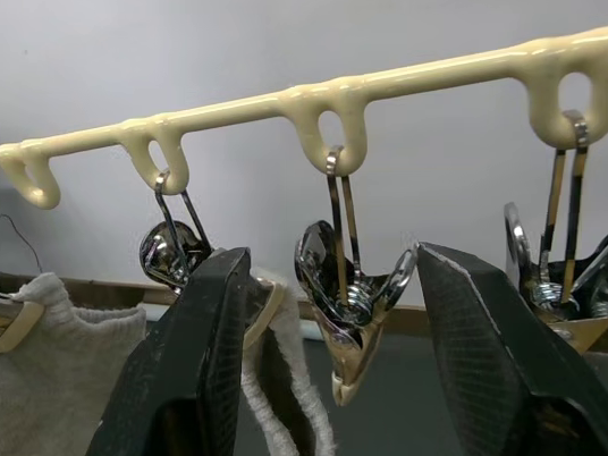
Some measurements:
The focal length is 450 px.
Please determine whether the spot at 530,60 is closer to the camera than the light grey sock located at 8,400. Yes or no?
yes
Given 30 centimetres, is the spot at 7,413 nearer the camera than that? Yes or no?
yes
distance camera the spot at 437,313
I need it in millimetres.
Somewhere near 97 millimetres.
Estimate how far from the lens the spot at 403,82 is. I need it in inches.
It's 4 inches away.
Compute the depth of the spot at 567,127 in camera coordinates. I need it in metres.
Depth: 0.11 metres.
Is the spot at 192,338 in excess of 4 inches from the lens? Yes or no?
no
